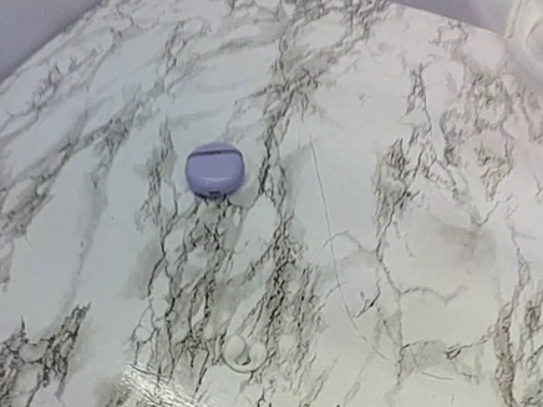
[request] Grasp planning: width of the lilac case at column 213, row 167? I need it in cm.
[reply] 4.6 centimeters.
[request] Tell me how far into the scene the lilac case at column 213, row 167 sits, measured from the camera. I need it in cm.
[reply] 33.6 centimeters.
